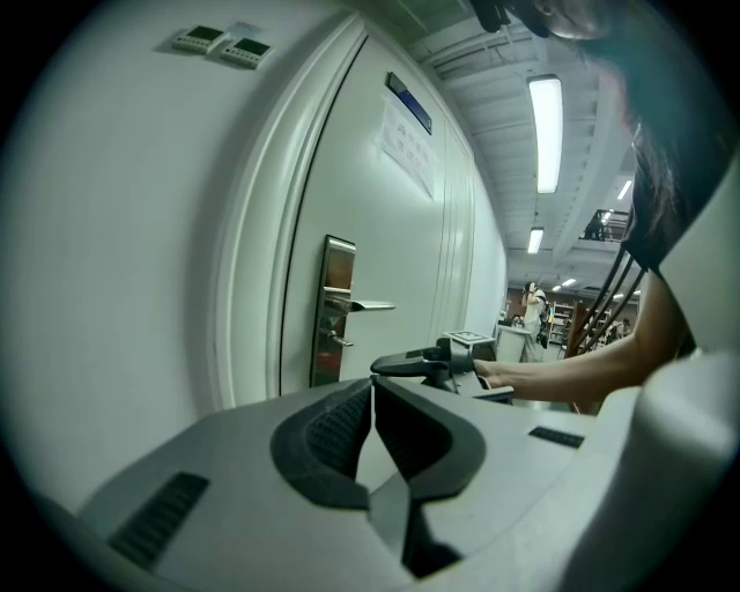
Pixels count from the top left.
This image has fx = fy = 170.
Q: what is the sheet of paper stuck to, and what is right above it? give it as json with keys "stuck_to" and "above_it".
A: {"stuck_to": "door", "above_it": "dark blue sign"}
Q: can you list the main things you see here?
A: there's a closed door with a metal handle, a white wall, ceiling lights, a person's arm, some people in the background and a gripper with black jaws.
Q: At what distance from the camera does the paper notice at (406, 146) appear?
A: Approximately 17.1 inches.
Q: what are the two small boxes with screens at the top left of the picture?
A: wall control panels, maybe thermostats
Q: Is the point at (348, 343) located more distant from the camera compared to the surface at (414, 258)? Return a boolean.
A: false
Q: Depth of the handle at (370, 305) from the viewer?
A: 12.5 inches.
